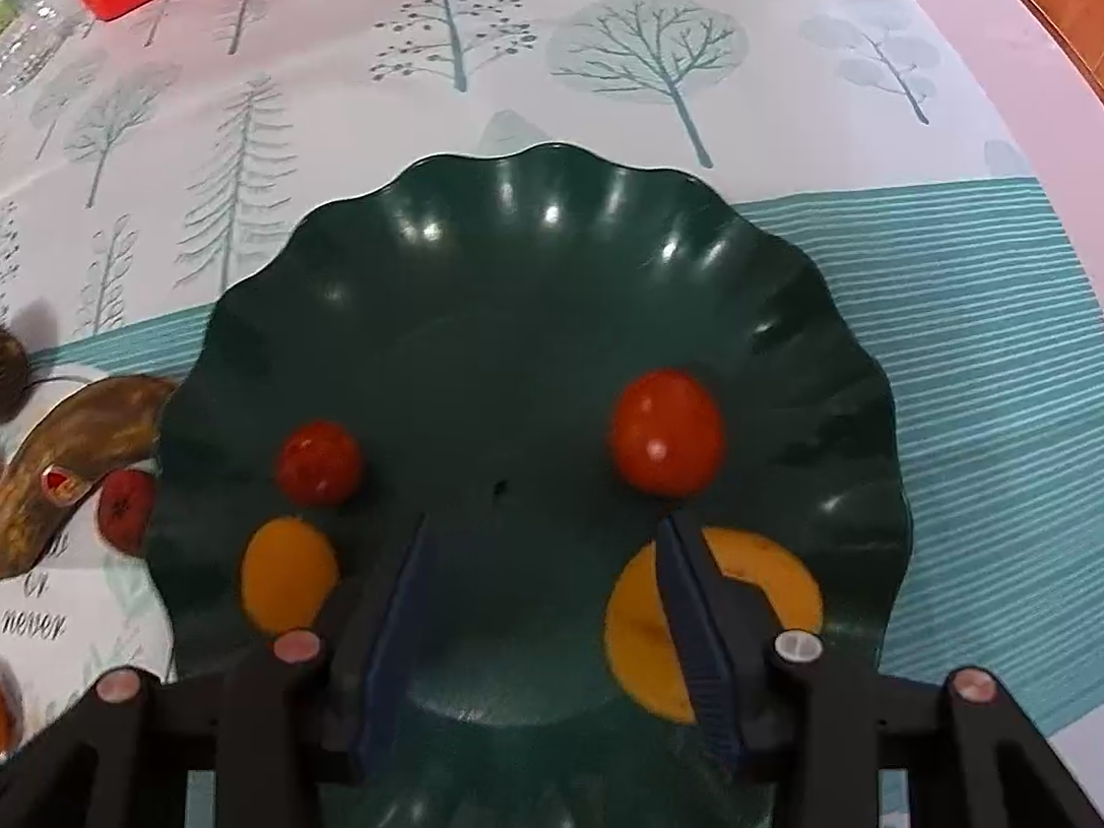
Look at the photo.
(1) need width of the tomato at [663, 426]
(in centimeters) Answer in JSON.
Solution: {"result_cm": 3.2}
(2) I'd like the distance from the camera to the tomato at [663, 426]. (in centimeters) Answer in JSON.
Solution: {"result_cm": 16.6}
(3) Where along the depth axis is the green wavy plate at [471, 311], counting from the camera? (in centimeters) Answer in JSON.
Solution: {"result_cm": 21.0}
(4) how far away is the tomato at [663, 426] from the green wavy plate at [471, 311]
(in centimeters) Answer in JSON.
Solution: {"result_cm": 8.0}
